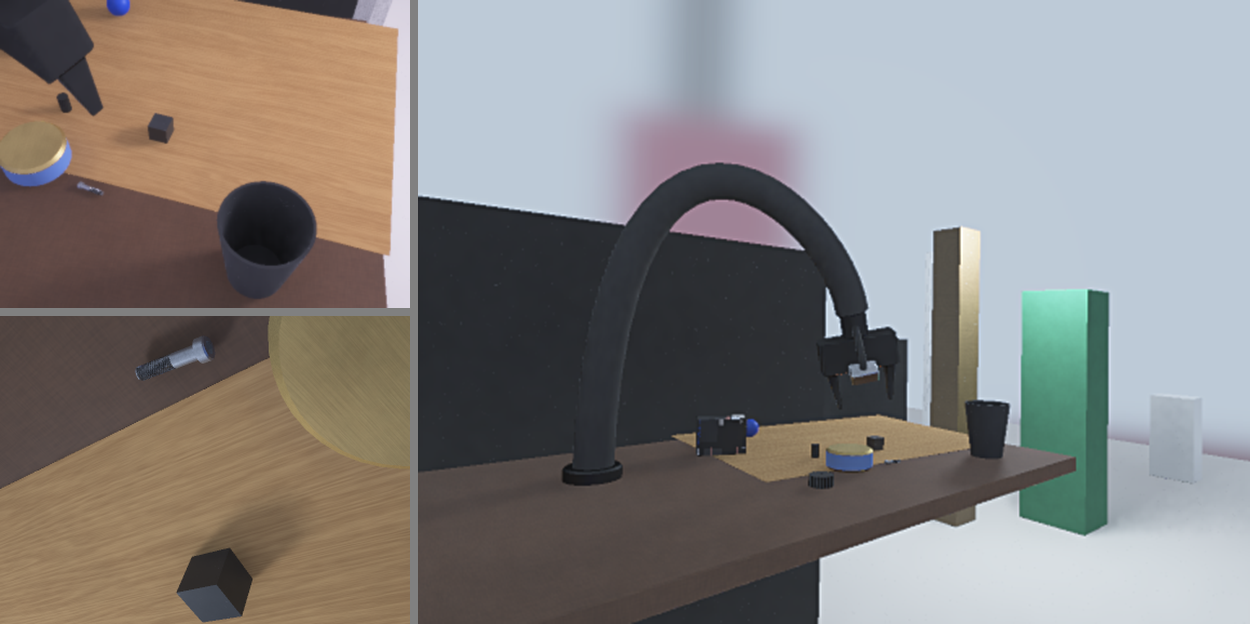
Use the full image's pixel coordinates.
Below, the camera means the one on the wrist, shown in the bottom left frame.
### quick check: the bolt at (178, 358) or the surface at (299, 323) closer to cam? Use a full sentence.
Of the bolt at (178, 358) and the surface at (299, 323), nearest the camera position is the surface at (299, 323).

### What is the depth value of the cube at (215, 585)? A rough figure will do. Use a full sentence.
The cube at (215, 585) is at a depth of 23 cm.

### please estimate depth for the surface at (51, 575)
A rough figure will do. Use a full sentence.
The range from the camera to the surface at (51, 575) is 31 cm.

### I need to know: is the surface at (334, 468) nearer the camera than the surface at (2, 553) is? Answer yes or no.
Yes.

